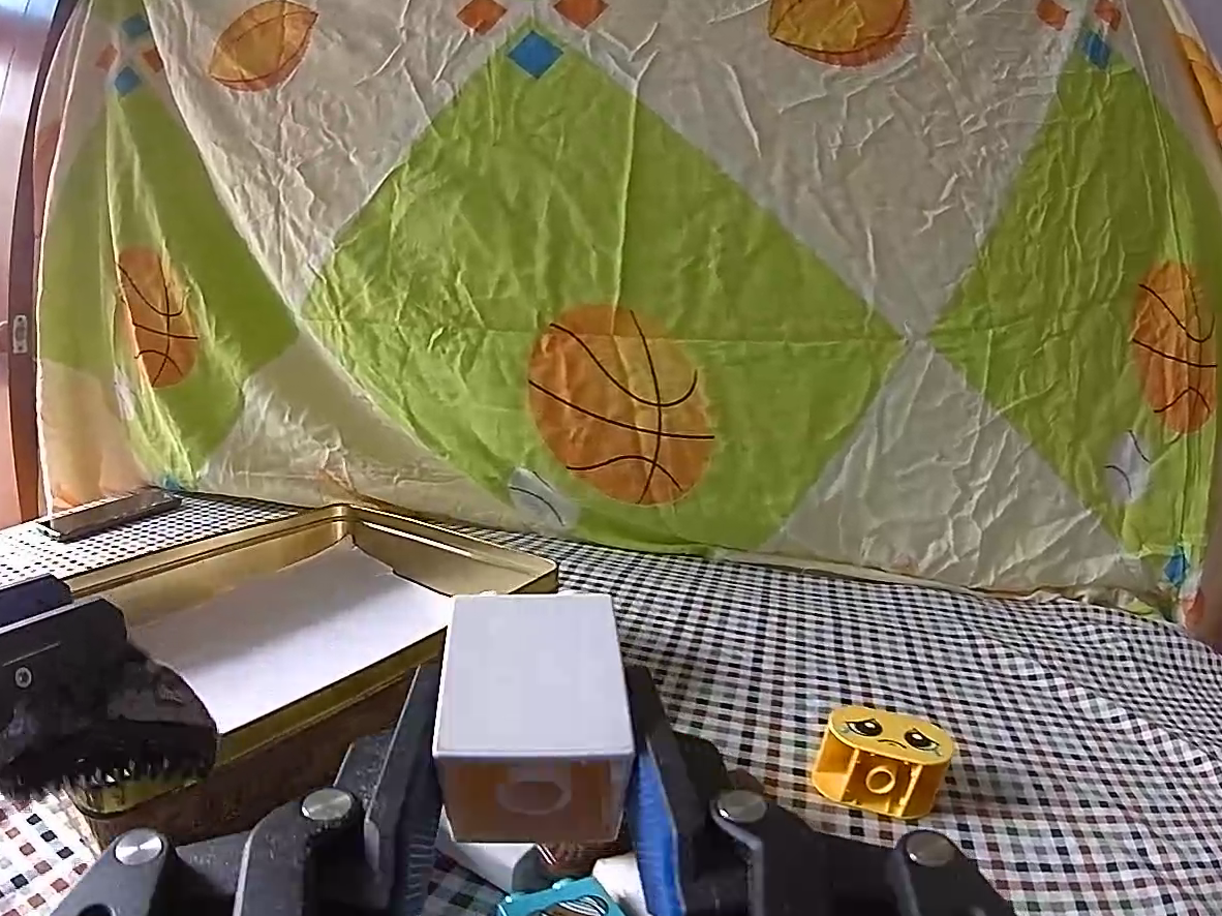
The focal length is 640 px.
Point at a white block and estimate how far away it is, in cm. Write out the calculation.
Location: (532, 688)
Opposite edges: (436, 715), (630, 722)
Apparent size = √((630 - 436)² + (722 - 715)²) = 194 px
Actual size ≈ 3.1 cm
Distance = focal length · actual size / apparent size = 640 · 3.1 / 194 = 10.2 cm
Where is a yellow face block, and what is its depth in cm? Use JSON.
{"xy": [884, 760], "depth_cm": 22.3}
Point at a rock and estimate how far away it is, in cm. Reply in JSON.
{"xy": [109, 724], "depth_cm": 13.6}
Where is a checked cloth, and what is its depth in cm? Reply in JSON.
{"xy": [1039, 791], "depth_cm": 21.4}
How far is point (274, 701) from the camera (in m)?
0.284
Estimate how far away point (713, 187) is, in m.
0.432
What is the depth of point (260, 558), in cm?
40.9
